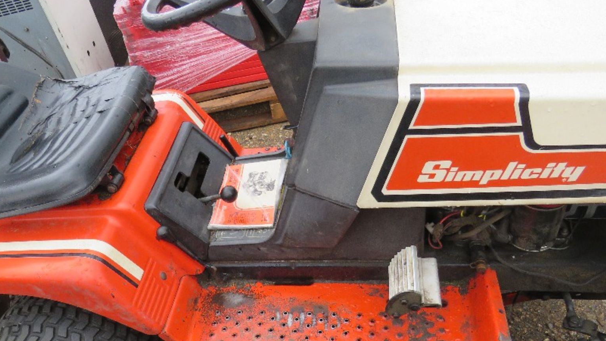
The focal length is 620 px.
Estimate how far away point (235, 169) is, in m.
1.25
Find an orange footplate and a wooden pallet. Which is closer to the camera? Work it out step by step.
Orange footplate: pixel (339, 324), depth ≈ 103.8 cm
Wooden pallet: pixel (242, 105), depth ≈ 191.7 cm
Comparison: 103.8 < 191.7
Answer: orange footplate
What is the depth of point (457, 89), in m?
0.83
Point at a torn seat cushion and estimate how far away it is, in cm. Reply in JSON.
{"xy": [23, 136], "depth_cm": 117.3}
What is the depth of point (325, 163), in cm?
93.3
